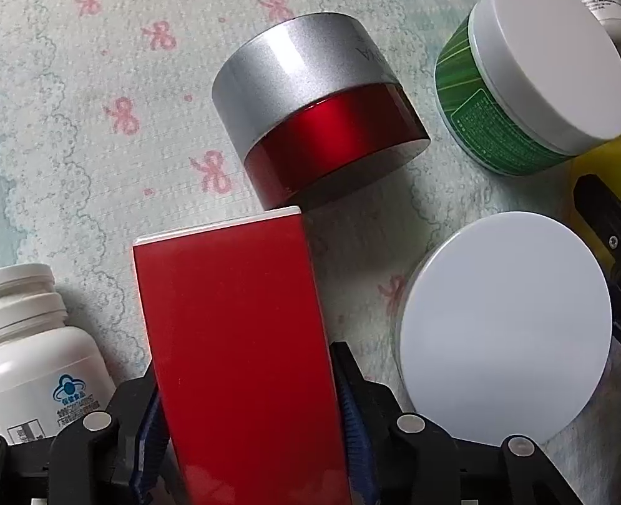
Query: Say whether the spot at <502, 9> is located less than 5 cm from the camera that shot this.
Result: no
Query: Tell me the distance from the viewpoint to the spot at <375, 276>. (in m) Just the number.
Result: 0.129
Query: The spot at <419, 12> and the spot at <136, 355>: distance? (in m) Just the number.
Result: 0.177
